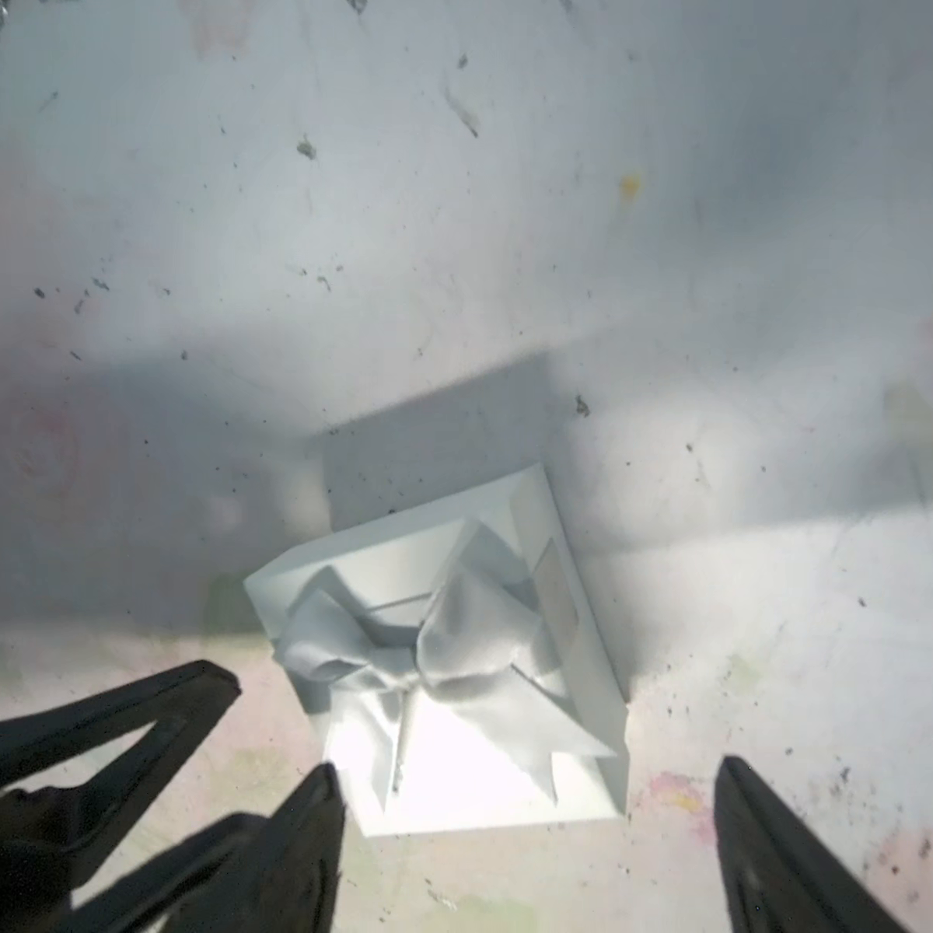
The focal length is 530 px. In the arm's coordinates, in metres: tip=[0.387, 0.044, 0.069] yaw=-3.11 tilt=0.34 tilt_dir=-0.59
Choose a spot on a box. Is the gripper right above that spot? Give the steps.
Box: at (474, 775)
Spot straight below the gripper: (535, 734)
Offset right in the image ≈ -0.013 m
Offset up in the image ≈ -0.014 m
Image right, in the arm's axes = (cos(yaw), sin(yaw)) = (cos(-3.11), sin(-3.11)) = (-1.000, -0.032)
Image up, in the arm's axes = (-sin(yaw), cos(yaw)) = (0.032, -1.000)
Move = offset right × image right + offset up × image up = -0.013 × (-1.000, -0.032) + (-0.014) × (0.032, -1.000) = (0.013, 0.014) m
New position = tip + move = (0.387, 0.044) + (0.013, 0.014) = (0.400, 0.058) m
Distance to move = √(0.013² + 0.014²) = 0.019 m
Lined up (within 0.02 m)? 0.019 < 0.02, so yes
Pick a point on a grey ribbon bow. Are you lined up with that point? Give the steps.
Grey ribbon bow: at (480, 630)
Spot straight below the gripper: (535, 734)
Offset right in the image ≈ -0.010 m
Offset up in the image ≈ 0.022 m
Image right, in the arm's axes = (cos(yaw), sin(yaw)) = (cos(-3.11), sin(-3.11)) = (-1.000, -0.032)
Image up, in the arm's axes = (-sin(yaw), cos(yaw)) = (0.032, -1.000)
Move = offset right × image right + offset up × image up = -0.010 × (-1.000, -0.032) + 0.022 × (0.032, -1.000) = (0.011, -0.022) m
New position = tip + move = (0.387, 0.044) + (0.011, -0.022) = (0.398, 0.022) m
Distance to move = √(0.011² + (-0.022)²) = 0.025 m
Lined up (within 0.02 m)? 0.025 ≥ 0.02, so no
